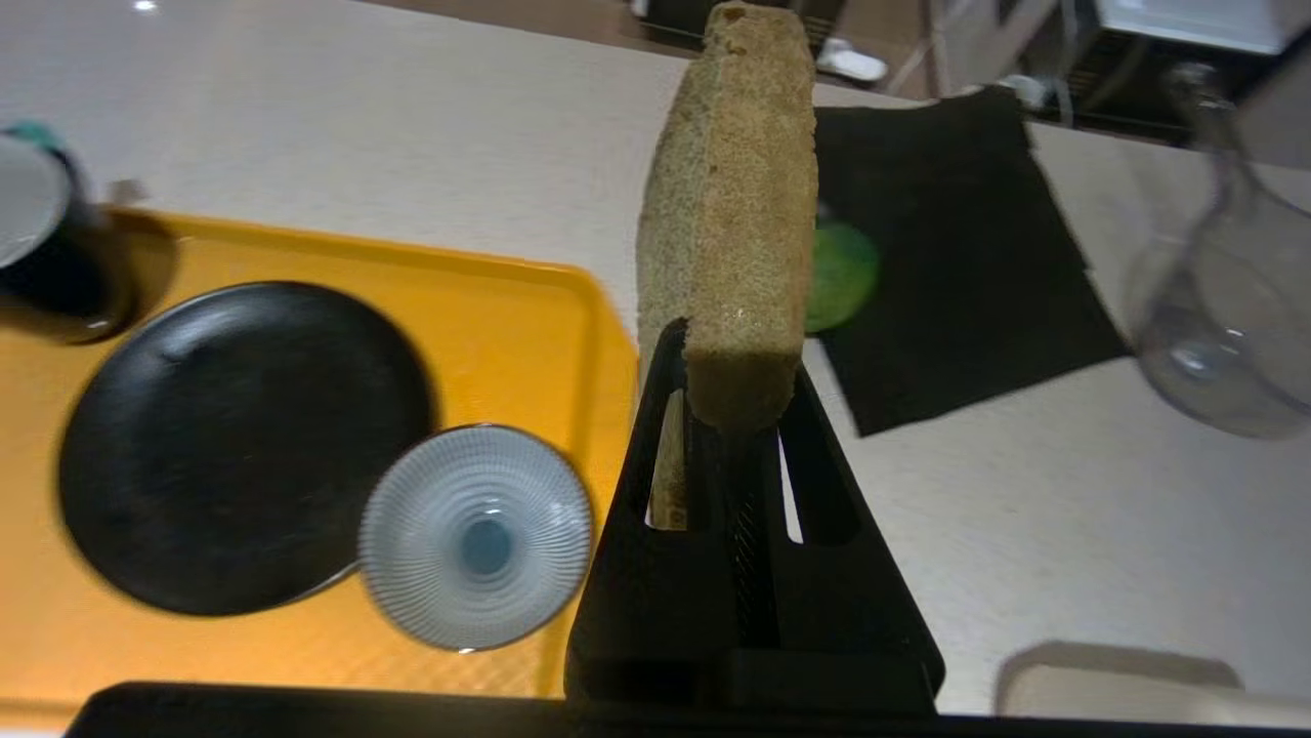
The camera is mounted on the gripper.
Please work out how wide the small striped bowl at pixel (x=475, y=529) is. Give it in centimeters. ~11.6 centimeters
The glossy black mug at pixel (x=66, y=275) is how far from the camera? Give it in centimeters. ~35.2 centimeters
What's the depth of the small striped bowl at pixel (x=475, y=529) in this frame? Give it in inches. ~15.4 inches
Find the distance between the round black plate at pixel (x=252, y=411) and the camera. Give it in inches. ~15.6 inches
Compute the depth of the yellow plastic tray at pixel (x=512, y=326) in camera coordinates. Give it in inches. ~17.9 inches
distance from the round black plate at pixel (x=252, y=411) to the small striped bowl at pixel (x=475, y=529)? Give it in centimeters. ~15.4 centimeters
